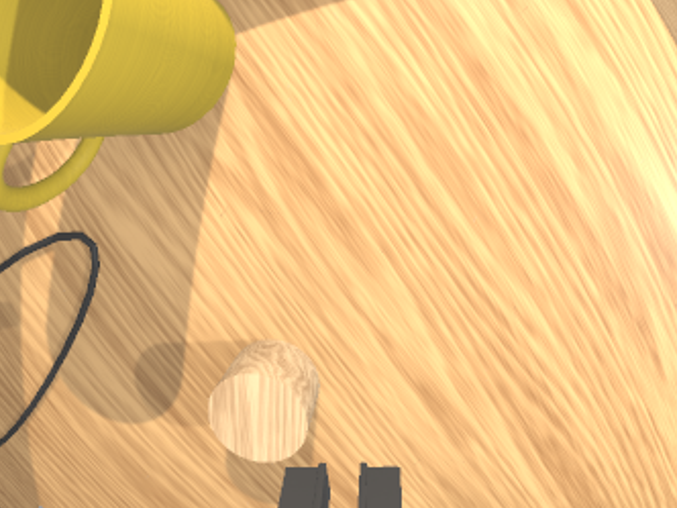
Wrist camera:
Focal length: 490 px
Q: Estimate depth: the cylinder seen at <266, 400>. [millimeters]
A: 204mm.
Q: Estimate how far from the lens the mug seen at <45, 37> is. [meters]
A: 0.168m.
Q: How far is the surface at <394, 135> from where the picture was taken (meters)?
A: 0.210m.
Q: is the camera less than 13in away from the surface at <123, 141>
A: Yes.
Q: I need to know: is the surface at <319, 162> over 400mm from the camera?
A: No.
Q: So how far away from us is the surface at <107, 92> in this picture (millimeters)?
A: 130mm.
